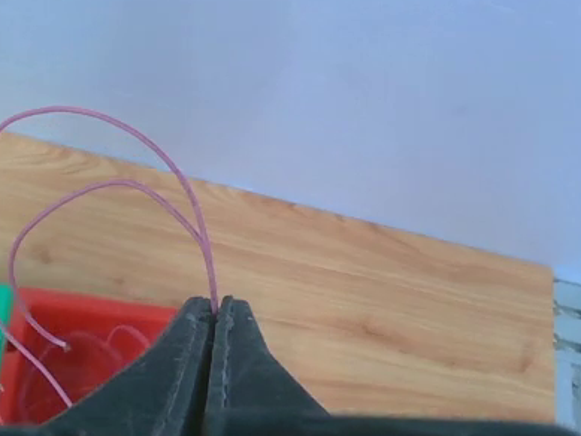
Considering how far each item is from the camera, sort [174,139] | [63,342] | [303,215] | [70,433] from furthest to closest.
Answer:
1. [303,215]
2. [174,139]
3. [63,342]
4. [70,433]

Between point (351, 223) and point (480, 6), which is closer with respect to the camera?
point (480, 6)

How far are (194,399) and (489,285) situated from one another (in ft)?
1.549

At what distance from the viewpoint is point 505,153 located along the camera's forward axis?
16.45 inches

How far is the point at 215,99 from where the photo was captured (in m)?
0.406

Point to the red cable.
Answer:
[63,111]

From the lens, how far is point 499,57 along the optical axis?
344mm

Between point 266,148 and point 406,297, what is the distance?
0.536 feet

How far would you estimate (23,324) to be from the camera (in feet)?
1.134

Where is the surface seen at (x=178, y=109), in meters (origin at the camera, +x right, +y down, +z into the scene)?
(-0.075, -0.071, 0.421)

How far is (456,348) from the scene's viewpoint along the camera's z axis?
0.498 m

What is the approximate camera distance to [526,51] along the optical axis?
33.9cm

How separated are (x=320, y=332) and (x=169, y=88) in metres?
0.206

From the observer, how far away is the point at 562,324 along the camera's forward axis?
555 millimetres

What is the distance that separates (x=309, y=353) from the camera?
0.466 metres

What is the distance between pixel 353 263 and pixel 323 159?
0.096 m

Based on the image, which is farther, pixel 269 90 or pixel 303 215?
pixel 303 215

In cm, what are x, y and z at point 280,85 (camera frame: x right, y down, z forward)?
(-0.7, -7.9, 38.7)
